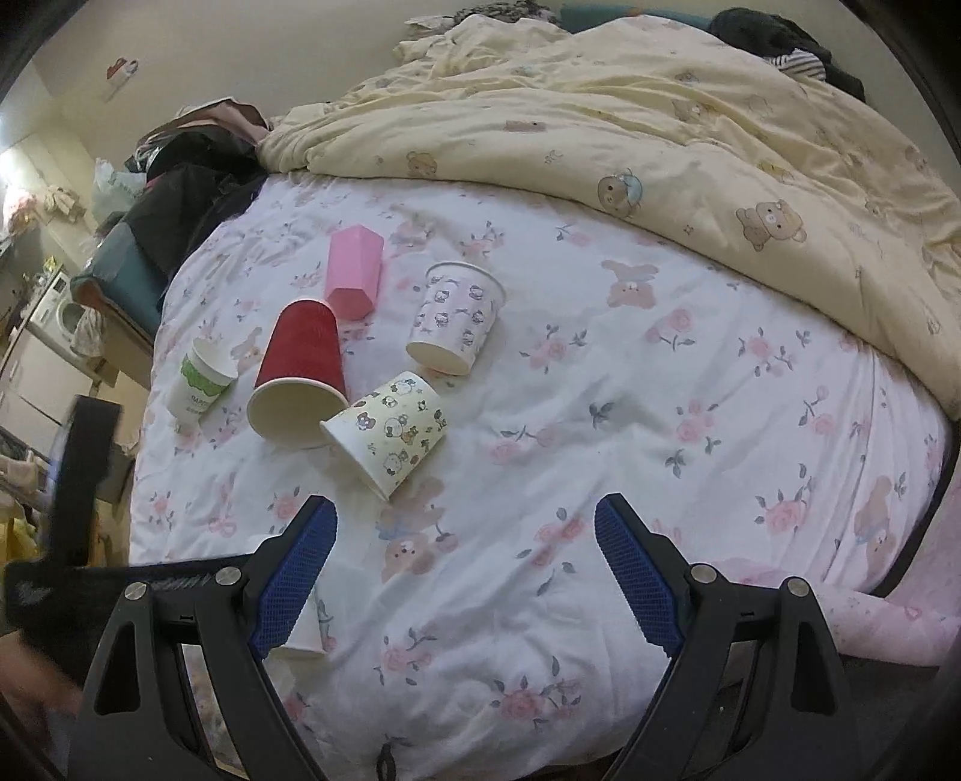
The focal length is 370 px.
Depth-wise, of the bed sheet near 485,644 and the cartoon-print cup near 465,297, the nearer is the bed sheet.
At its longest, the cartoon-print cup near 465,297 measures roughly 8.8 cm.
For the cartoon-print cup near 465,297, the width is 5.7 cm.
